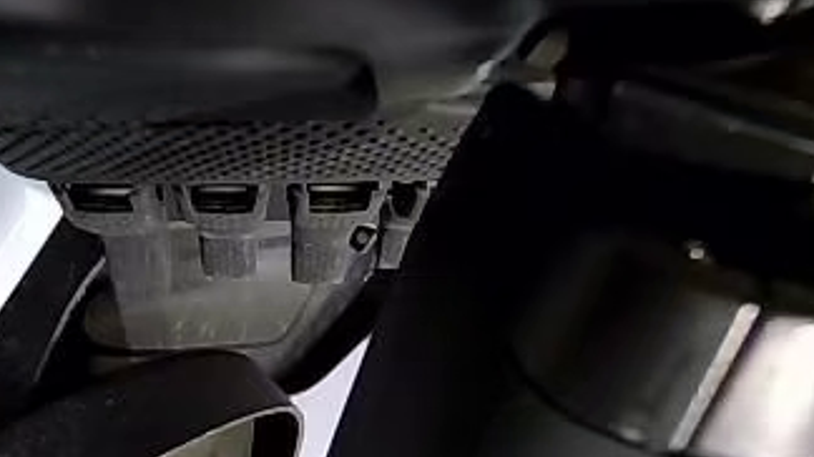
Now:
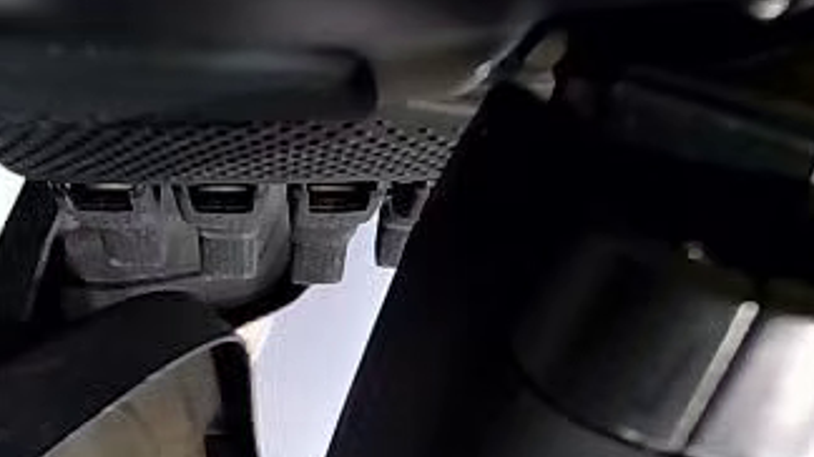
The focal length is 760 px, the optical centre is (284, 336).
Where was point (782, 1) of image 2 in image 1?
on the gripper
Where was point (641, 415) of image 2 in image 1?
on the gripper
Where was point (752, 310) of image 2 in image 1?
on the gripper
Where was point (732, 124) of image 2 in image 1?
on the gripper
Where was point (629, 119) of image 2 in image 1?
on the gripper
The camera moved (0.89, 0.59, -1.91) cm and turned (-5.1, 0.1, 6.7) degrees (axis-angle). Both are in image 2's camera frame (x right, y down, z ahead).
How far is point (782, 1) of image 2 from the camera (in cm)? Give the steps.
Match in image 1: it moves with the camera, so can't triangulate
Estimated depth ≈ 4.7 cm
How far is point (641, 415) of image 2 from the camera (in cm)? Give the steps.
Match in image 1: it moves with the camera, so can't triangulate
Estimated depth ≈ 5.0 cm
